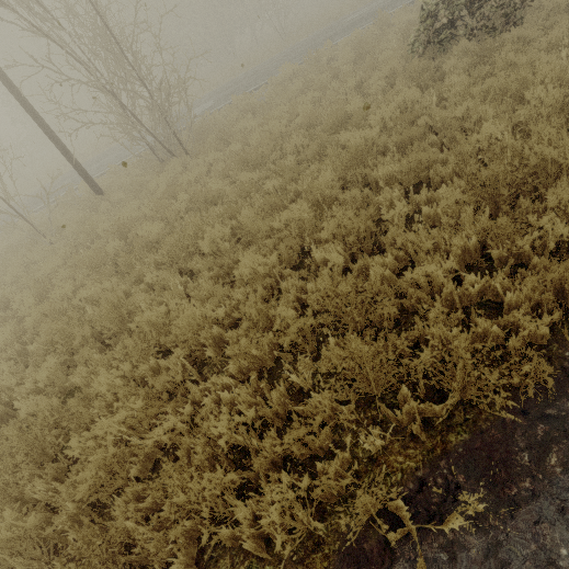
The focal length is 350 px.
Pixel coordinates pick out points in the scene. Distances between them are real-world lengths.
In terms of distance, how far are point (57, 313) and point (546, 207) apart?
330 inches

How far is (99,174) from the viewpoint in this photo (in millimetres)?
17990

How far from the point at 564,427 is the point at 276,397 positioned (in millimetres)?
2403

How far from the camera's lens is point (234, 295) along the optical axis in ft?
16.7

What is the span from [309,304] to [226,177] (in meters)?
6.36

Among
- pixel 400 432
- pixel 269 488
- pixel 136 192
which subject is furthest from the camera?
pixel 136 192

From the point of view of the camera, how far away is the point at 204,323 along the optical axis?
4.94m

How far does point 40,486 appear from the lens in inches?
158

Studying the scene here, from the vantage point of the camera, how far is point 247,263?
504cm

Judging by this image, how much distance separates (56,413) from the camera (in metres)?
4.96

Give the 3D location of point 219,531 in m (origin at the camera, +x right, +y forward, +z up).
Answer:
(-0.54, 2.87, -2.06)

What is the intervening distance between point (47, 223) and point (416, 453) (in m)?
15.4

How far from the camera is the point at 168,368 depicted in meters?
4.88

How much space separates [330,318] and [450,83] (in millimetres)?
6390

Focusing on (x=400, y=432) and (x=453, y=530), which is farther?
(x=400, y=432)

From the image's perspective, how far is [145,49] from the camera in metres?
33.9

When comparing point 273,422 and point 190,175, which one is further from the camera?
point 190,175

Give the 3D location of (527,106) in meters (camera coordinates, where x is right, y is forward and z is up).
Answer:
(3.84, 5.57, 2.79)

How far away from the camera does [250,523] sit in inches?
112

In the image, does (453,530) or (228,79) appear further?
(228,79)

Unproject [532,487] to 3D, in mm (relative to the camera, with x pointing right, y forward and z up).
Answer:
(1792, 2471, -1467)

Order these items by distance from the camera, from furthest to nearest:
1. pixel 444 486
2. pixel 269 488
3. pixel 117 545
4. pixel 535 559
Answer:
pixel 117 545
pixel 269 488
pixel 444 486
pixel 535 559
